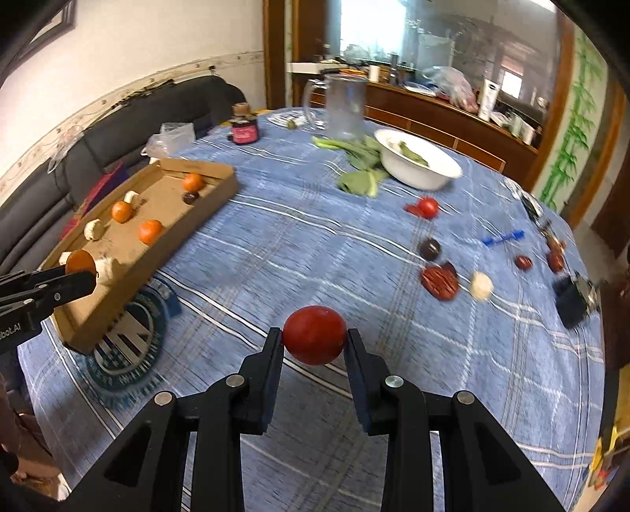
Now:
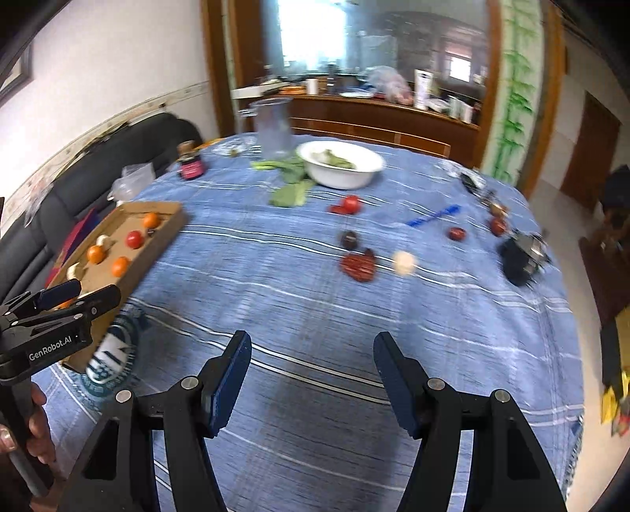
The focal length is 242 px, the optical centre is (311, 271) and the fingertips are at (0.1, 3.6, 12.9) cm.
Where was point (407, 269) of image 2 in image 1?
[483, 294]
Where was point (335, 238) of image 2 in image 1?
[412, 243]
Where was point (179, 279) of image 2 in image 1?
[225, 258]
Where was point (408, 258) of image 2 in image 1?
[485, 281]
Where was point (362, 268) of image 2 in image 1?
[443, 284]
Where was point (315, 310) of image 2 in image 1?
[392, 325]
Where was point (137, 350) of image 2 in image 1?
[162, 341]
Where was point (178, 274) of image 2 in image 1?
[224, 252]
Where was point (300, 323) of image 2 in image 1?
[376, 339]
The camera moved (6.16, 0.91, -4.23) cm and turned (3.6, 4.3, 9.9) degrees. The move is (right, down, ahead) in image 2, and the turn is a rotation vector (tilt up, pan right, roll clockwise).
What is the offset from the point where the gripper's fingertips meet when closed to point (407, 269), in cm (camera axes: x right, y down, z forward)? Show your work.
Match in image 1: (483, 294)
Lens distortion: too large to triangulate
Depth by eye ≈ 26.6 cm
Right of the camera ≈ 11.1 cm
Down from the camera ≈ -0.2 cm
Offset = (right, down, depth) - fingertips = (11.1, -0.2, 26.6) - (0.1, 3.6, 12.9) = (11.0, -3.8, 13.7) cm
Between the fingers? no
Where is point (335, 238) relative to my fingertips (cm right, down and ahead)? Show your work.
Match in image 1: (412, 243)
Lens distortion: too large to triangulate
Depth by eye ≈ 31.9 cm
Right of the camera = (x - centre x) · depth / focal length = (335 - 311) · 31.9 / 242 = 3.2 cm
Down from the camera = (y - centre y) · depth / focal length = (238 - 271) · 31.9 / 242 = -4.4 cm
Offset = (right, down, depth) - fingertips = (3.2, -4.4, 31.9) - (0.1, 3.6, 12.9) = (3.1, -8.0, 19.0) cm
Between the fingers? no
